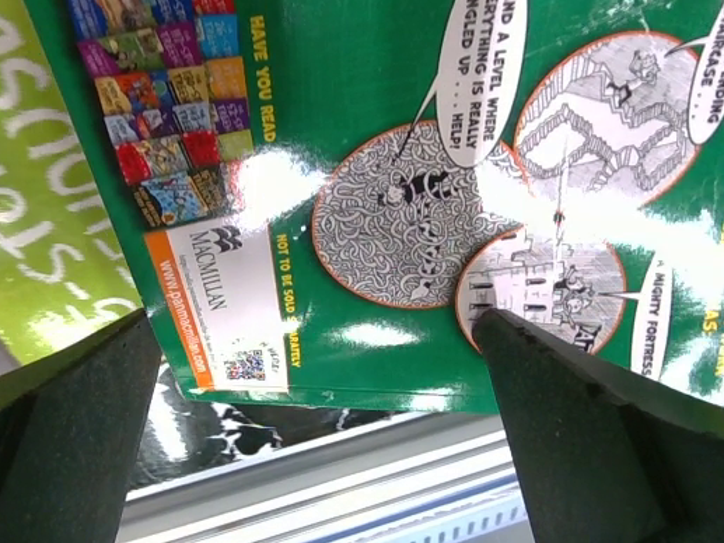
* **TCP lateral offset to the green book at 514,111:** 4.1cm to the right.
* **approach-axis distance from the jaw tips to the green book at 514,111:** 1.6cm.
